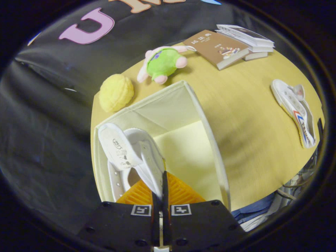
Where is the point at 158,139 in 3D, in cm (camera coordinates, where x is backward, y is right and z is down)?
(-30.0, -2.6, 4.2)

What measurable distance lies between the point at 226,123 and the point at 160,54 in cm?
30.7

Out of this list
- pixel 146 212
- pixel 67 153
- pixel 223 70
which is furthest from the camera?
pixel 67 153

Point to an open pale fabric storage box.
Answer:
(207, 129)

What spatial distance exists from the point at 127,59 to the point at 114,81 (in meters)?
0.379

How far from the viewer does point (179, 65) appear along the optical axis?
1.005ft

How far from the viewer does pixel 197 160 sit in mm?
243

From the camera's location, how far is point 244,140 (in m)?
0.226

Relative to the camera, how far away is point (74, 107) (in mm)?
597

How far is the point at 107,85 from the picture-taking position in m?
0.386

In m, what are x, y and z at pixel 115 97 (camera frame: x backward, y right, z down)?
(-0.377, -0.191, -0.124)

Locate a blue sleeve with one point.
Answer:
(255, 208)

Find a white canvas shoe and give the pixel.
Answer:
(130, 150)

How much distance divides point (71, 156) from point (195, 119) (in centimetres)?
69.4

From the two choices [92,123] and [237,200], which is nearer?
[237,200]

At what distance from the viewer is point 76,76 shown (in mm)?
531

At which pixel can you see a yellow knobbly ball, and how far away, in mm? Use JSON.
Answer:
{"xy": [115, 93], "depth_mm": 374}

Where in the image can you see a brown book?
(220, 48)

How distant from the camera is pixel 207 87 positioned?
31.7cm

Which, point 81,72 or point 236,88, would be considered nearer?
point 236,88

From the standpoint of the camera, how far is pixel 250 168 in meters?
0.196

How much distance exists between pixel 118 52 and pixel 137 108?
654mm
